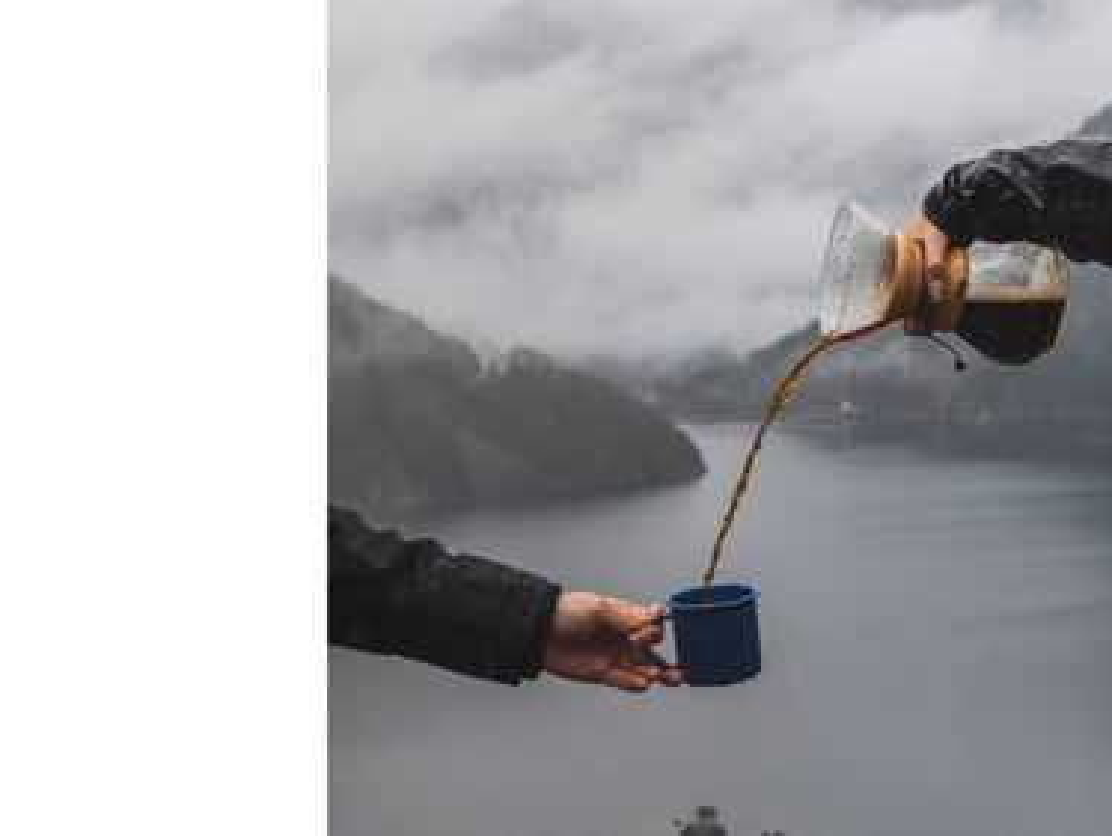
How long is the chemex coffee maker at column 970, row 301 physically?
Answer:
22 cm.
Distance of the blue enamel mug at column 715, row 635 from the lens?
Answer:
154 cm.
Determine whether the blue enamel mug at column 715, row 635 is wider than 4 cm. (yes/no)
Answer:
Yes.
